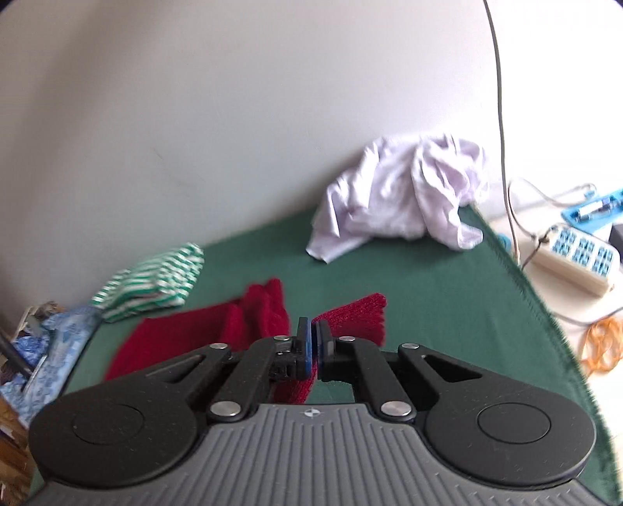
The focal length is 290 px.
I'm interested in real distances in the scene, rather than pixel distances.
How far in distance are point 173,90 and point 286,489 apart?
0.562 metres

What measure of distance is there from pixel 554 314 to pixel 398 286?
25.3cm

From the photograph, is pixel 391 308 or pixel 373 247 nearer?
pixel 391 308

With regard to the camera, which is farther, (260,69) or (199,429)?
(260,69)

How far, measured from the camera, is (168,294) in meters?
0.430

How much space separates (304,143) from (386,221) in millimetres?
213

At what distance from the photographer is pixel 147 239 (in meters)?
0.607

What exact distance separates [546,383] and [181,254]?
549 mm

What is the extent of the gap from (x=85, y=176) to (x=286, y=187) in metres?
0.489

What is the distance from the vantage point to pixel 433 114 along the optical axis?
1.420 ft

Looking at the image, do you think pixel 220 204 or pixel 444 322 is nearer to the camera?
pixel 444 322

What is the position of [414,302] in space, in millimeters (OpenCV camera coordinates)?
(105, 49, 288)

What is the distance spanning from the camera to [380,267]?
349mm

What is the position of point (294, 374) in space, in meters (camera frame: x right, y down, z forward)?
(-0.006, 0.040, 0.091)

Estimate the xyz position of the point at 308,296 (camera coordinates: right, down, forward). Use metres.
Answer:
(-0.005, 0.051, 0.357)

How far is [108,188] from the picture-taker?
529 millimetres

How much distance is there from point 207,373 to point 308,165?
0.475m

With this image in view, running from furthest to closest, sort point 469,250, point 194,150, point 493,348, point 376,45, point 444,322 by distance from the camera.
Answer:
1. point 194,150
2. point 376,45
3. point 469,250
4. point 444,322
5. point 493,348

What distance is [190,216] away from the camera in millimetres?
571

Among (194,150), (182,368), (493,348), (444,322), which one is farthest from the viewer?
(194,150)

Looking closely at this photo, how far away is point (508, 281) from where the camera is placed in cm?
25.4

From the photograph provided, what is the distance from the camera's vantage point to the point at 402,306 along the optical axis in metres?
0.290

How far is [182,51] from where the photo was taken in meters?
0.373
